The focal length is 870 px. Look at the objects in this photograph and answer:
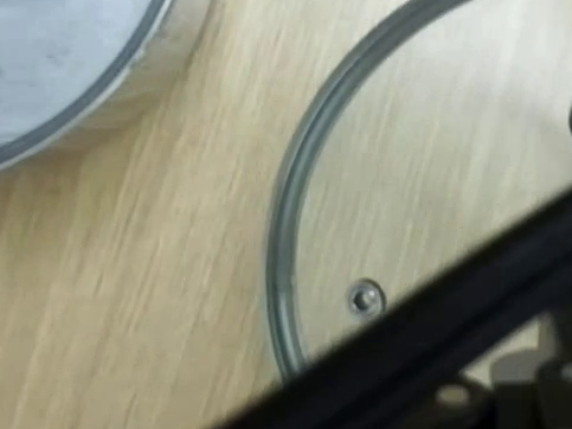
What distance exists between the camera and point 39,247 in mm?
336

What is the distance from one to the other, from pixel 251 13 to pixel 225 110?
0.120 feet

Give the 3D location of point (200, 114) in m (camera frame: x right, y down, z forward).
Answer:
(-0.030, -0.036, 0.330)

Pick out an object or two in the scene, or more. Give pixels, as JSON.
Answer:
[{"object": "cable", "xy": [444, 309]}]

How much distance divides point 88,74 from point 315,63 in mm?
80

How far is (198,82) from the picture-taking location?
12.98 inches

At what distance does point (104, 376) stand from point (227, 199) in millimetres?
79

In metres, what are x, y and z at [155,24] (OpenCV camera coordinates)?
(-0.034, -0.051, 0.245)

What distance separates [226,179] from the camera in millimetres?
330

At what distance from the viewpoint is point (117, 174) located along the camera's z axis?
333mm

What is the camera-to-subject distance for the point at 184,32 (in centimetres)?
29.7

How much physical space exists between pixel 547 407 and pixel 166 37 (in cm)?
20.6

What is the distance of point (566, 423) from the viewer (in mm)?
107

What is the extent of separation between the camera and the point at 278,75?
32.8 cm

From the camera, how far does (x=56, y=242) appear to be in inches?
13.21
